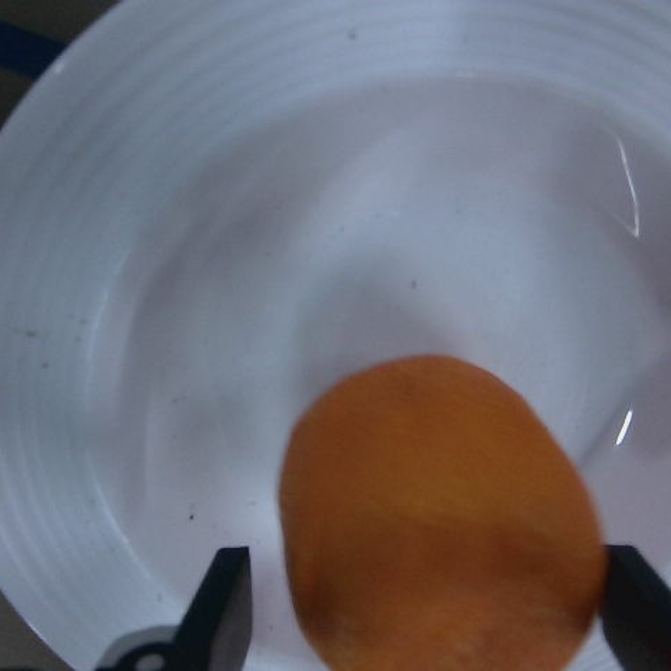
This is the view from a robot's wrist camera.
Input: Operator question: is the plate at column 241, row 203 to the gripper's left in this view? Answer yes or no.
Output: Yes.
